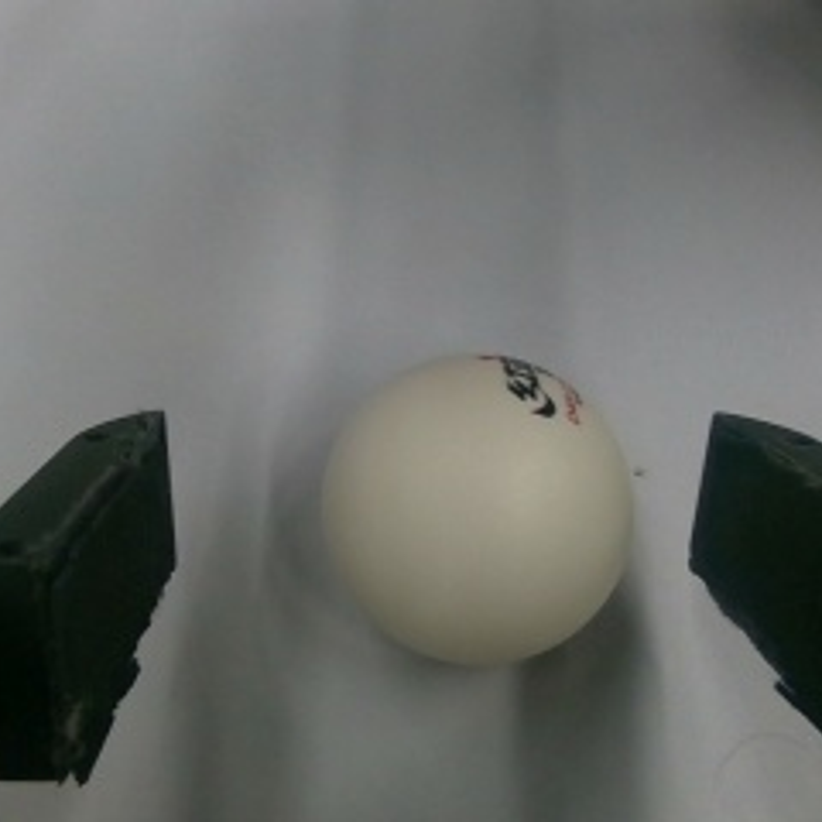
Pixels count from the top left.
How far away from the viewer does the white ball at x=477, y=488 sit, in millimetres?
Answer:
It's about 84mm away.
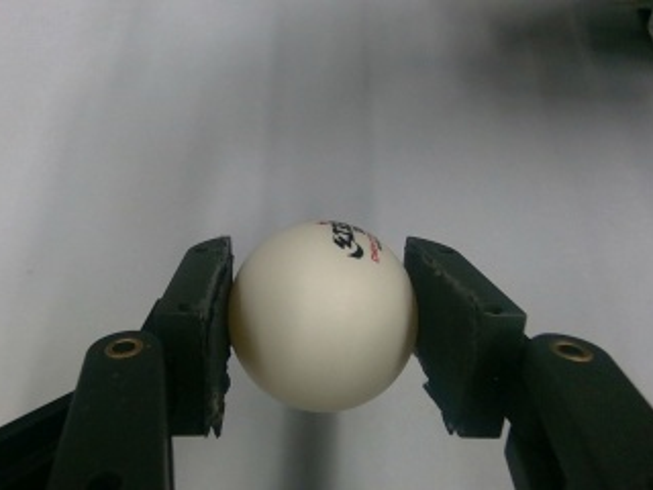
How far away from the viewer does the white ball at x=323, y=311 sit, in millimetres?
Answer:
It's about 68mm away.
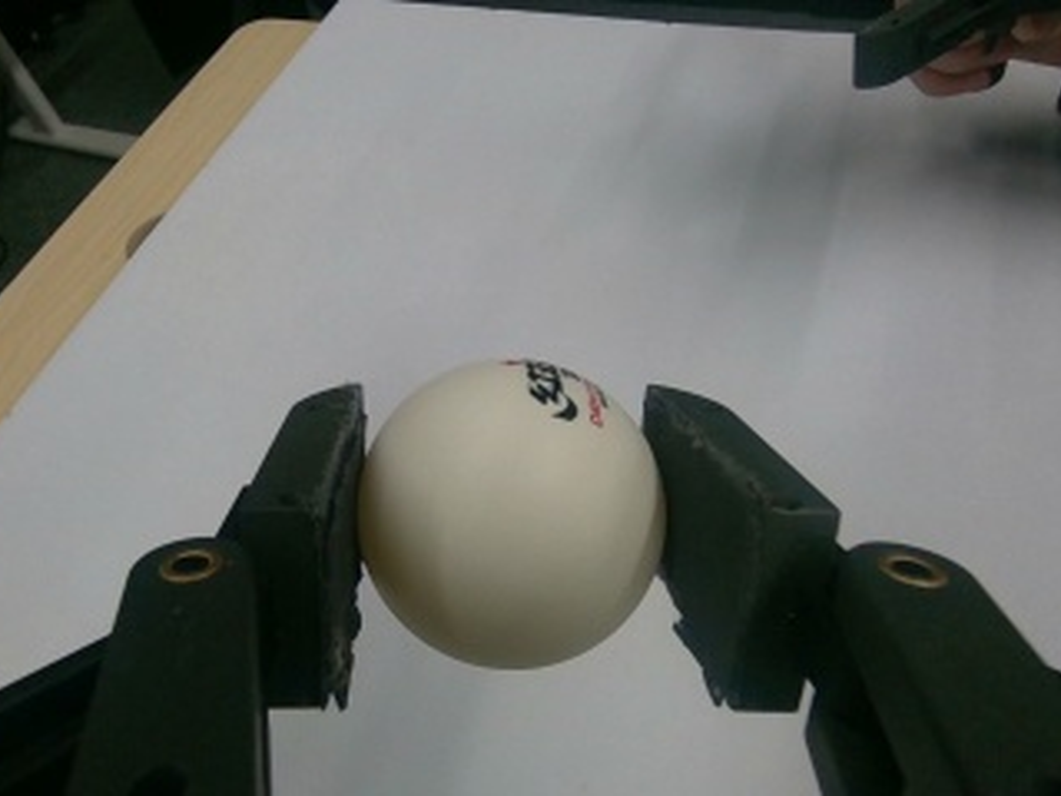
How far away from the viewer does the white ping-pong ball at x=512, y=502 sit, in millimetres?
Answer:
It's about 69mm away.
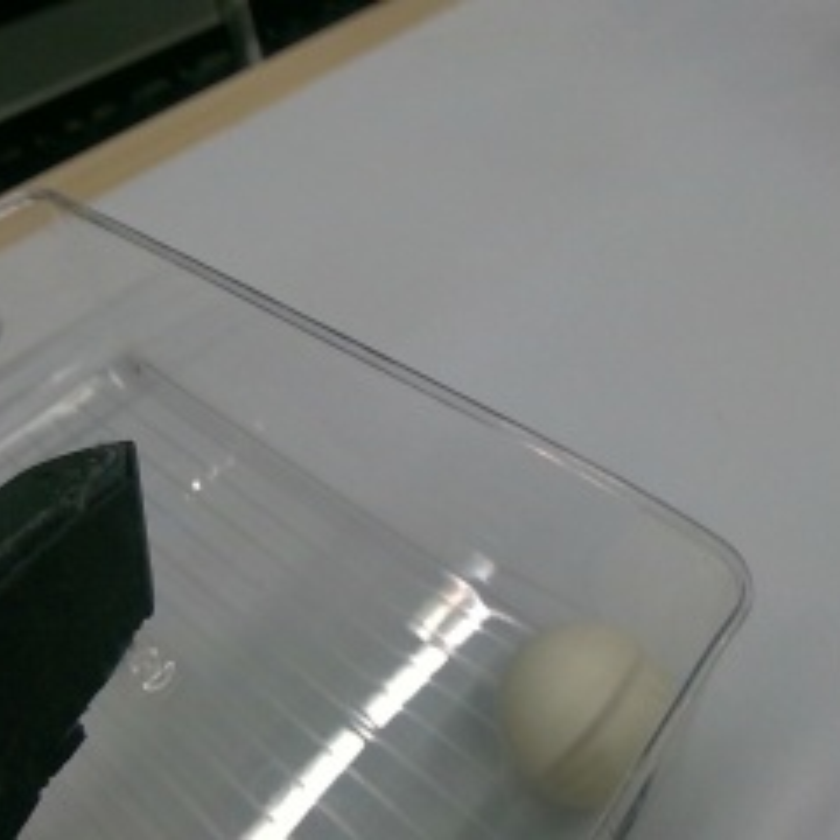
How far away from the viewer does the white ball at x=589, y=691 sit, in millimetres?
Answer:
It's about 163mm away.
